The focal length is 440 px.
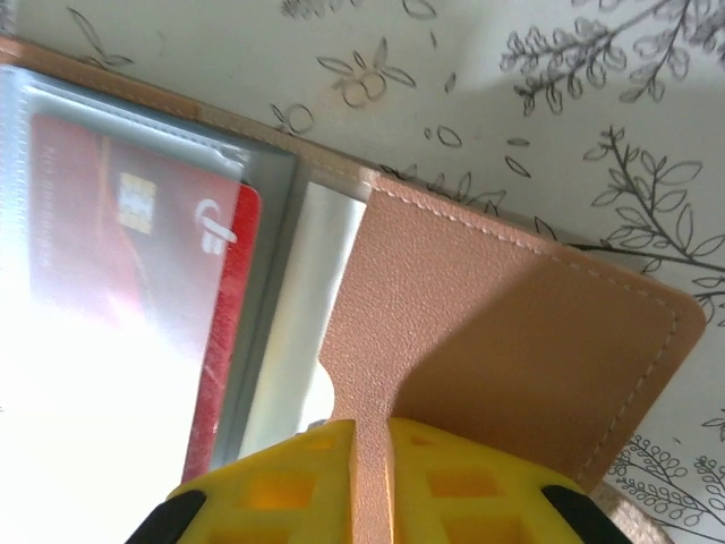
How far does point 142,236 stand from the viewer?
90 mm

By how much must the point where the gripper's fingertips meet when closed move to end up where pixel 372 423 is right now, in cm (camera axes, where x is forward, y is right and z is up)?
(0.8, 0.0, 0.1)

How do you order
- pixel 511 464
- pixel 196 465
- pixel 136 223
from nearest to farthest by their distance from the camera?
pixel 511 464
pixel 136 223
pixel 196 465

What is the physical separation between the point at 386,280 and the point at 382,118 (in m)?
0.03

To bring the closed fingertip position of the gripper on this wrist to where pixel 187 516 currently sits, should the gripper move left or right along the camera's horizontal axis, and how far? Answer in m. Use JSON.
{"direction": "left", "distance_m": 0.025}

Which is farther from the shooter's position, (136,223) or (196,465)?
(196,465)

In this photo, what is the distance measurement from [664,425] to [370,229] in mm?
73

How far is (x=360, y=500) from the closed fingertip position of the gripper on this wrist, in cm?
2.2

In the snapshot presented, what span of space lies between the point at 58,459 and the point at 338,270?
10.9 centimetres

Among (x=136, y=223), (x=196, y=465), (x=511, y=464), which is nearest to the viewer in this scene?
(x=511, y=464)

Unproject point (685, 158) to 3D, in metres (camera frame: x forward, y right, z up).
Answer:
(0.076, 0.056, 0.020)

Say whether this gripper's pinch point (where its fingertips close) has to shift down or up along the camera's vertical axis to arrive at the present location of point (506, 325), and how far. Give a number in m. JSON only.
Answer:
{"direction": "up", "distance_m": 0.025}

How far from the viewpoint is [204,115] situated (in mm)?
95

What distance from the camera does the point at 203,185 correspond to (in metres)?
0.08

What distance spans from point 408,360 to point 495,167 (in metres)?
0.04

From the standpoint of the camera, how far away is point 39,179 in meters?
0.09

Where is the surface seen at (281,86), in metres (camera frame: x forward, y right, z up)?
(0.091, -0.017, 0.038)

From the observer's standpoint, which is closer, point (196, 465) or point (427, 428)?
point (427, 428)

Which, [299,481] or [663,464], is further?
[663,464]

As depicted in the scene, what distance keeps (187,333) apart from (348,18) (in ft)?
0.24

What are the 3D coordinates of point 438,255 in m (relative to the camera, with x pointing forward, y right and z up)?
(0.087, 0.014, 0.003)

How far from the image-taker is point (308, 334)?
103 millimetres

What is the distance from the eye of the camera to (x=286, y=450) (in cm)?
7.6

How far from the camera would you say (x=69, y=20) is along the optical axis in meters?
0.10

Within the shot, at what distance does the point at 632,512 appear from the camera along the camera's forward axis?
0.316ft

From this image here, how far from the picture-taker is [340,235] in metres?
0.09

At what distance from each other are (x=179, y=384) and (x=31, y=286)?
0.145ft
